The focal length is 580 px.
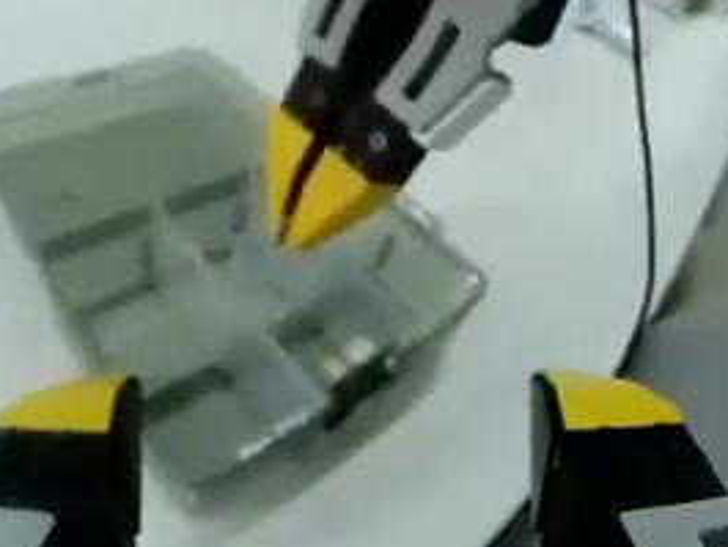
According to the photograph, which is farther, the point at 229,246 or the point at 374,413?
the point at 229,246

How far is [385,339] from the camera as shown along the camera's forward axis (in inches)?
9.81

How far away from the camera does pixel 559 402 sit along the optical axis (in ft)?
0.342

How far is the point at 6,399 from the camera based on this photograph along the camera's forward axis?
0.207 meters

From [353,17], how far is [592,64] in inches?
22.07

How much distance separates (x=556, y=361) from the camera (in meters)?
0.312

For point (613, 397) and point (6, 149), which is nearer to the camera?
point (613, 397)

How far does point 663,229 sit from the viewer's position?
432 millimetres

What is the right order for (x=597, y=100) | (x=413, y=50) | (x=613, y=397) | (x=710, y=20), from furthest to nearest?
1. (x=710, y=20)
2. (x=597, y=100)
3. (x=413, y=50)
4. (x=613, y=397)

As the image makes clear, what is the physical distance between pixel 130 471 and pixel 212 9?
47.4 centimetres

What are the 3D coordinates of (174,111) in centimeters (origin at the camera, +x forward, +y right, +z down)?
(33.4, -11.6, -9.6)

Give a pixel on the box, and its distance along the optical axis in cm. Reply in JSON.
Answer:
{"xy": [218, 284], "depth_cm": 22.0}

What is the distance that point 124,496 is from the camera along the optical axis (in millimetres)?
82

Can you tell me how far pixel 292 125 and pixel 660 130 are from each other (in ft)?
1.700

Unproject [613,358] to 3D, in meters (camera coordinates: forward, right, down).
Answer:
(0.325, 0.147, 0.057)

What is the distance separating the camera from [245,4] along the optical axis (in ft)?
1.618

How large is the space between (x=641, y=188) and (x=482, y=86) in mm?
369

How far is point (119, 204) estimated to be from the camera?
0.261 meters
